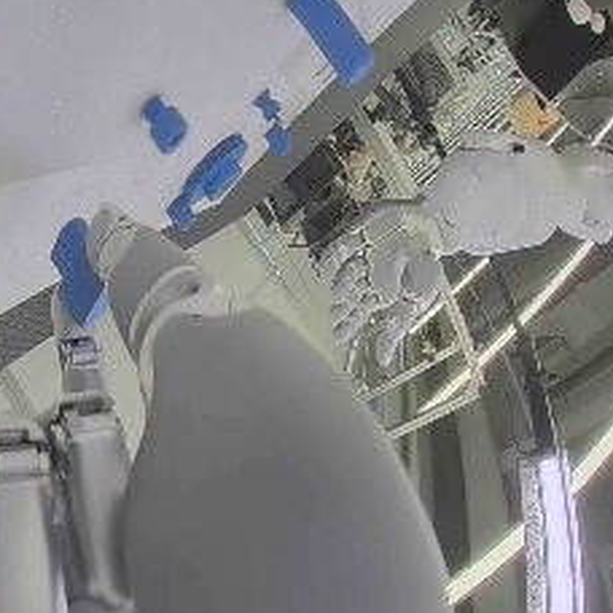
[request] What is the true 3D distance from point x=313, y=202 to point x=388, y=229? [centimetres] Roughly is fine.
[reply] 162 cm
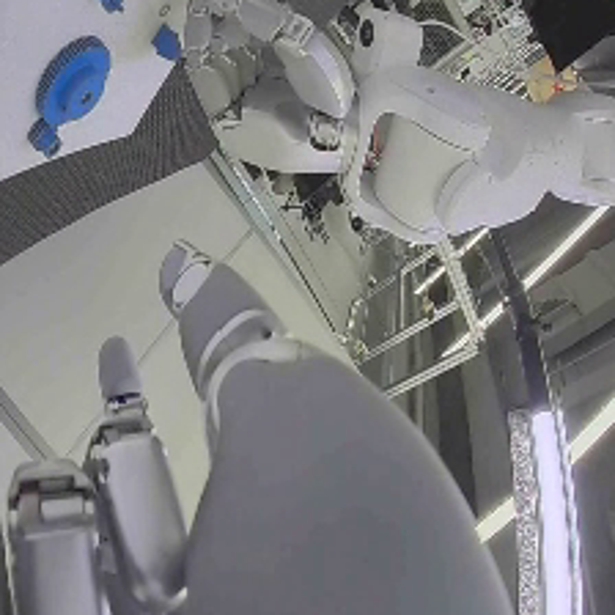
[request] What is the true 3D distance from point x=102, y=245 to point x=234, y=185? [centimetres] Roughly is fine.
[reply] 58 cm
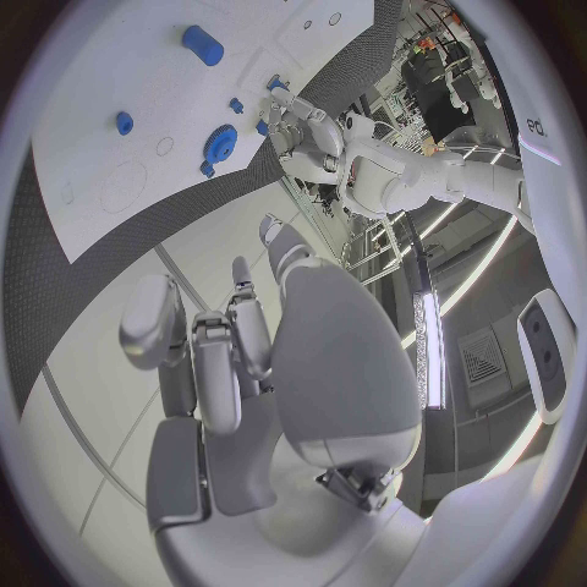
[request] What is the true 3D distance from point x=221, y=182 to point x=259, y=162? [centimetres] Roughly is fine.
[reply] 14 cm
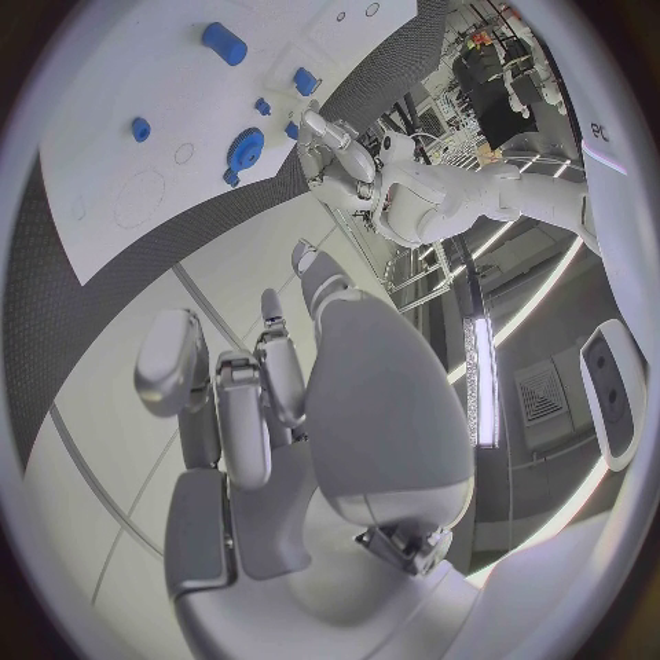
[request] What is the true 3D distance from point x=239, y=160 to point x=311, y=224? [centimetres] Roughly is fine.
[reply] 114 cm
